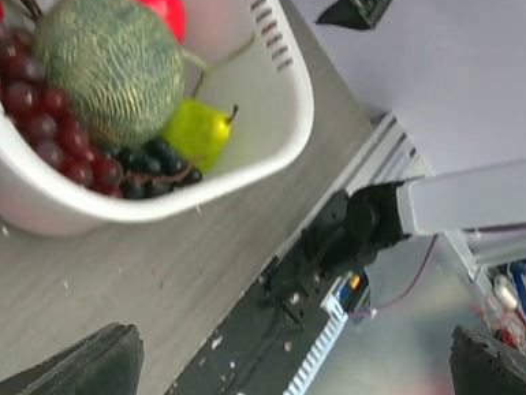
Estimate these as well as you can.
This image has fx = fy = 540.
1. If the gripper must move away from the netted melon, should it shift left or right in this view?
Right
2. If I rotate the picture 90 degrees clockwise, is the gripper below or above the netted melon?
Below
